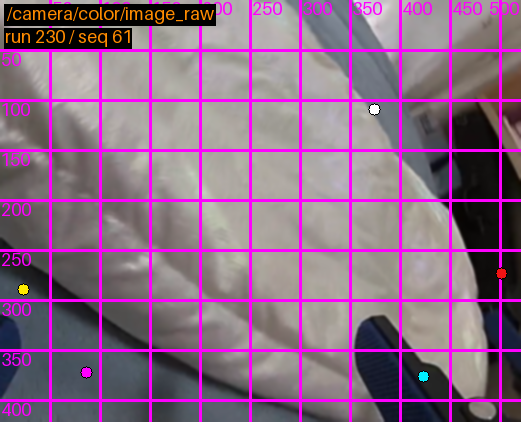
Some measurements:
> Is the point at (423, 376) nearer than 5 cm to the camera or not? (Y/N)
N
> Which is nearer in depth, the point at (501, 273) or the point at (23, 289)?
The point at (23, 289)
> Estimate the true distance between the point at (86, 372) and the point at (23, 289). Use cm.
3.9 cm
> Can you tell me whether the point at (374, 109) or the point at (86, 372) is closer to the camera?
The point at (86, 372)
